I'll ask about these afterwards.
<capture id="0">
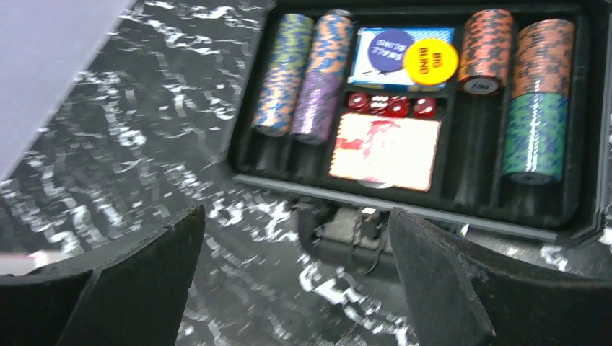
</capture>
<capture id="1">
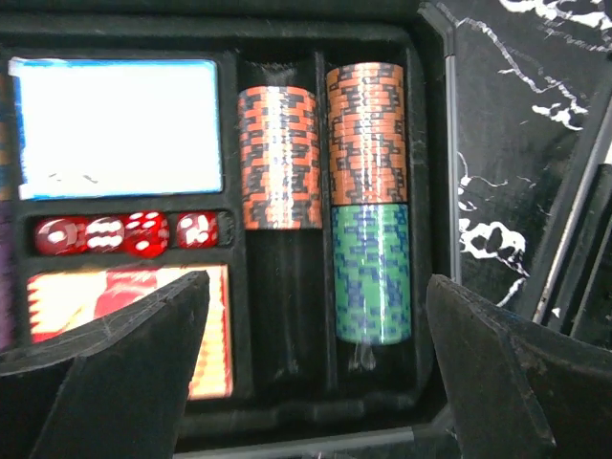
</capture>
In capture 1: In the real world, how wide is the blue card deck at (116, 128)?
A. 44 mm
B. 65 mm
B
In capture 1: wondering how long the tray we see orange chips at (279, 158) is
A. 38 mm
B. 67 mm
B
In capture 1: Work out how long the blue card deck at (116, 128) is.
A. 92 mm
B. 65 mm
A
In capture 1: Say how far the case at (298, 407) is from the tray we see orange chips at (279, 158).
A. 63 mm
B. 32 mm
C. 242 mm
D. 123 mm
D
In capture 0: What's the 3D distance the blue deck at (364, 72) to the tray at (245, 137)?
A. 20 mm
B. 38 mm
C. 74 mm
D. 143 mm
D
